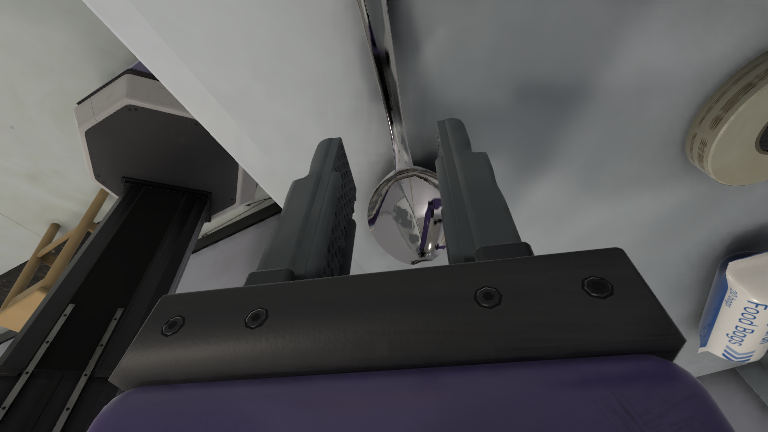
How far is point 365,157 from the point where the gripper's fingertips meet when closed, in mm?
58

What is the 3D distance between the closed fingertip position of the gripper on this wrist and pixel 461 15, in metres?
0.075

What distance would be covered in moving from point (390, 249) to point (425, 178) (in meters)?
0.056

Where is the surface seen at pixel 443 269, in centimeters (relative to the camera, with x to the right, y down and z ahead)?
(1.1, 1.0, 6.7)

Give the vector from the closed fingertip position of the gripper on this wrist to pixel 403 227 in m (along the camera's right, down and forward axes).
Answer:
(0.009, 0.033, 0.090)

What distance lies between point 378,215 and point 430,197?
0.117 feet

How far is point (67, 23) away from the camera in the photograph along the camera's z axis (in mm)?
983

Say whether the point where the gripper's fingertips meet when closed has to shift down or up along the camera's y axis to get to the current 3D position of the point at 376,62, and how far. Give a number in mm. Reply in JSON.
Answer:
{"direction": "up", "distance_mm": 43}

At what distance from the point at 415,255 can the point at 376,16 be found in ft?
0.505

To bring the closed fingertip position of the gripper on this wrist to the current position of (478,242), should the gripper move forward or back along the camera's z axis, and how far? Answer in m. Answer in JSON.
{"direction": "back", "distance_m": 0.068}

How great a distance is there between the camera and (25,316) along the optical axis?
1123 millimetres

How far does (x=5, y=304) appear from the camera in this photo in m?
1.163

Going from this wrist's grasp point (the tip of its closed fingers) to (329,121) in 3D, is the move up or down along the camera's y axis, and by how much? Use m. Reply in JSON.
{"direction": "up", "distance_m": 0.026}

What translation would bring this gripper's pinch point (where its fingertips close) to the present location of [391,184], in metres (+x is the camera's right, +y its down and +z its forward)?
(0.000, 0.006, 0.063)

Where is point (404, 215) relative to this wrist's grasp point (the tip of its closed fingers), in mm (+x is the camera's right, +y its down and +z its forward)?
(10, 25, 85)

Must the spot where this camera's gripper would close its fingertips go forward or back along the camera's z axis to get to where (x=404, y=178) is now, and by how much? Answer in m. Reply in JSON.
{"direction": "forward", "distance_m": 0.061}

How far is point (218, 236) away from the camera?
1508 millimetres

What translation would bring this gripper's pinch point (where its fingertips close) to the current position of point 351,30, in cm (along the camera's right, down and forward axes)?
(-1.9, -6.0, 0.9)

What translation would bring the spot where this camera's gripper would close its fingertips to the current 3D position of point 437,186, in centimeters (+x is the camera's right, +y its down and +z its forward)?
(2.9, 0.7, 6.4)

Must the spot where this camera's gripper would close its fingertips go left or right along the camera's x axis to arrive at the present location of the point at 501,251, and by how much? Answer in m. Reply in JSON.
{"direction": "right", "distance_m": 0.022}
